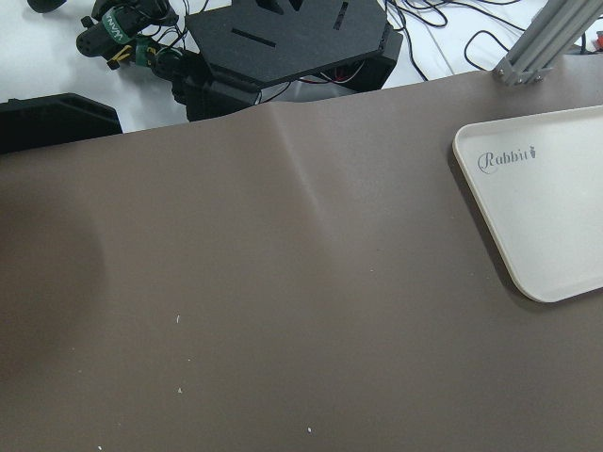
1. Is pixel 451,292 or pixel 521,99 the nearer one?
Pixel 451,292.
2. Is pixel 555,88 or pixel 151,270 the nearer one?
Pixel 151,270.
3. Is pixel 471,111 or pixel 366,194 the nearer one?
Pixel 366,194.
